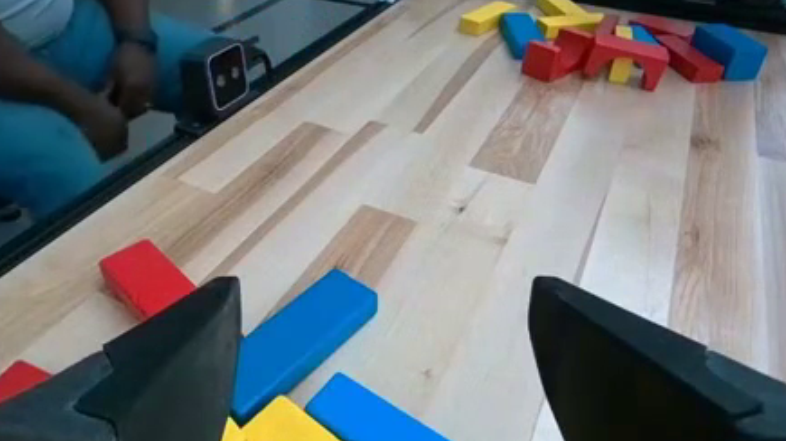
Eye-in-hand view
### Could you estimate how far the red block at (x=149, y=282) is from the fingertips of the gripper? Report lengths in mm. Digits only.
210

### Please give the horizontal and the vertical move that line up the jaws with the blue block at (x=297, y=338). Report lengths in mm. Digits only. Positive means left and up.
+26, -94

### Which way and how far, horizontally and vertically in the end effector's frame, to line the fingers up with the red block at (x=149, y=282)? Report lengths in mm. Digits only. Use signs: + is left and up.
+102, -83

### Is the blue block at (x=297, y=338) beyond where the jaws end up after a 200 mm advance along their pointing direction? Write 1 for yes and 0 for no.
0

